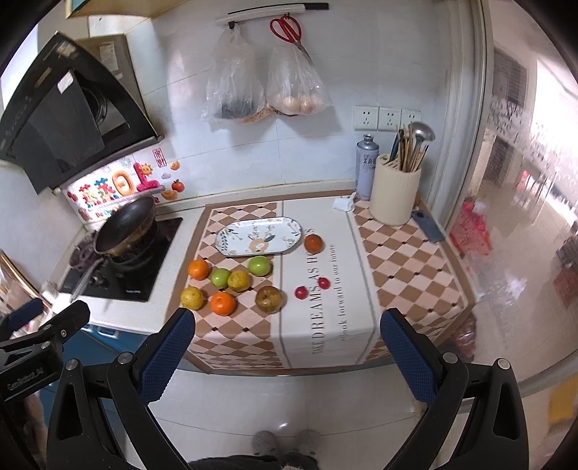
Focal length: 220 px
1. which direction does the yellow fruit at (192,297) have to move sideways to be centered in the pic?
right
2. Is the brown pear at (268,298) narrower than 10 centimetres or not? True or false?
true
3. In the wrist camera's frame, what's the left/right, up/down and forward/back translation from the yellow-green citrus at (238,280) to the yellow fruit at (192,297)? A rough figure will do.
left: 12 centimetres; down: 5 centimetres; back: 3 centimetres
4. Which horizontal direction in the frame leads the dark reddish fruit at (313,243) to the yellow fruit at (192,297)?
left
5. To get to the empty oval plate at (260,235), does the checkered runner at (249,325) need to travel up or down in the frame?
up
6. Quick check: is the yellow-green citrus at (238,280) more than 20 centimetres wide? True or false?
false
